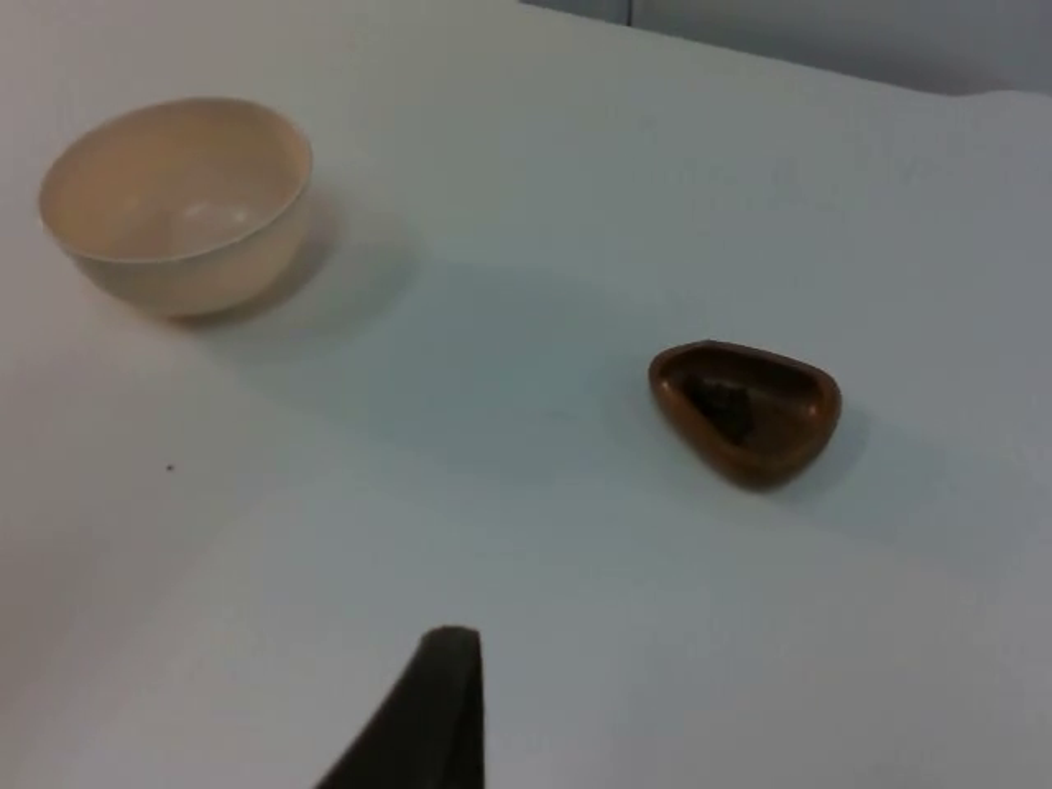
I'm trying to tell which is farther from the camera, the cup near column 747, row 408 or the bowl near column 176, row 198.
the bowl

